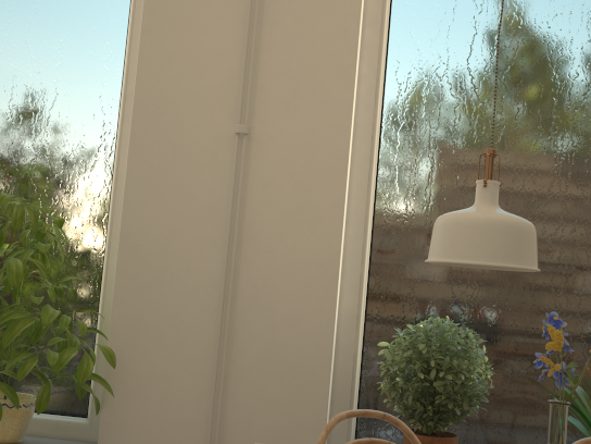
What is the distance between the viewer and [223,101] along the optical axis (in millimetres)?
3358

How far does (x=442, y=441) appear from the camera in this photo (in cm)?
310

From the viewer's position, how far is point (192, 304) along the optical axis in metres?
3.32

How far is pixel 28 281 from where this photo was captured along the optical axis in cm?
356

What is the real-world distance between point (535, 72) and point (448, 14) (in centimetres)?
38

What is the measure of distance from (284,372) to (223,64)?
108cm

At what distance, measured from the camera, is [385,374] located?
10.7ft

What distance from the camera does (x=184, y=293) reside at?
10.9ft

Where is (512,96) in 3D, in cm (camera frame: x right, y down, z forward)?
(78, -45, 344)

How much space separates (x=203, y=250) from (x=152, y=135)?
44 centimetres

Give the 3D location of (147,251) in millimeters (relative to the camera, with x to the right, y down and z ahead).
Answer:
(-514, 103, 3348)

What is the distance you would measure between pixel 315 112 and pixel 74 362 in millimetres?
1261

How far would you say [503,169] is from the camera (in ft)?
11.2

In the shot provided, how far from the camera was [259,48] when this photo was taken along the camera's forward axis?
336 centimetres

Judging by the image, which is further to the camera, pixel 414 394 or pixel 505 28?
pixel 505 28

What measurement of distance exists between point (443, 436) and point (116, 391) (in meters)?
1.12

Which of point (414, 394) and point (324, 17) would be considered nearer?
point (414, 394)

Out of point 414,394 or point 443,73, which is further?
point 443,73

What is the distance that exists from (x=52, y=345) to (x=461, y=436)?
1.50 metres

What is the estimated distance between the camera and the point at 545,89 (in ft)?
11.2

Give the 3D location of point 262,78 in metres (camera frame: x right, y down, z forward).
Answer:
(-0.12, -0.50, 3.35)
